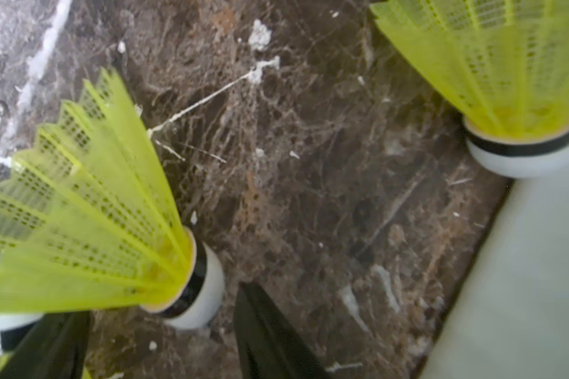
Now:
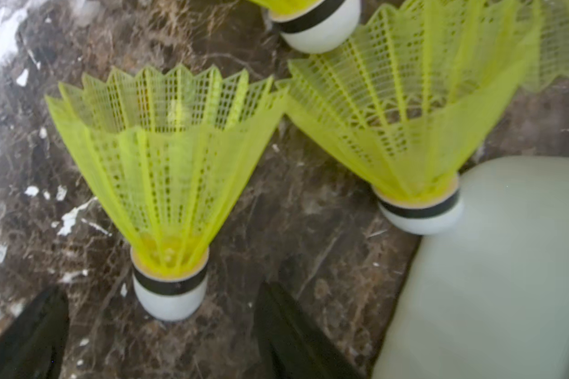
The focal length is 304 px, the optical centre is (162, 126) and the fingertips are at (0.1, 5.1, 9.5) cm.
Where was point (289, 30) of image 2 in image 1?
out of view
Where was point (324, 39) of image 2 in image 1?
out of view
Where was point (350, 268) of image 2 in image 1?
[428, 216]
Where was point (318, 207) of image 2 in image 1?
[401, 148]
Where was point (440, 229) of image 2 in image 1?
[544, 171]
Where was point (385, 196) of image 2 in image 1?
[480, 131]
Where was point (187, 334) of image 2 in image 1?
[255, 269]
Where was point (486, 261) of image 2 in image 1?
out of view
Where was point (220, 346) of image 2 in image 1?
[287, 284]
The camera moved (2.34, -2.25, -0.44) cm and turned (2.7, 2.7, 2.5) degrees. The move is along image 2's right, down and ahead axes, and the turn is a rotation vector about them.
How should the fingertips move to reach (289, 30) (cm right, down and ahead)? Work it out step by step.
In image 1: out of view, so can't triangulate
Depth by eye ≈ 10.6 cm
Right of the camera ≈ 4.4 cm
Down from the camera ≈ -3.1 cm
Offset = (right, down, depth) − fingertips = (4.4, -3.1, 10.6) − (0.1, 5.1, 9.5) = (4.3, -8.2, 1.1) cm
Between the fingers? no
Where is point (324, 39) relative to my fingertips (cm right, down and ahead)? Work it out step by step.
In image 1: out of view, so can't triangulate
Depth by eye ≈ 10.4 cm
Right of the camera ≈ 5.6 cm
Down from the camera ≈ -2.8 cm
Offset = (right, down, depth) − fingertips = (5.6, -2.8, 10.4) − (0.1, 5.1, 9.5) = (5.5, -7.9, 0.9) cm
Between the fingers? no
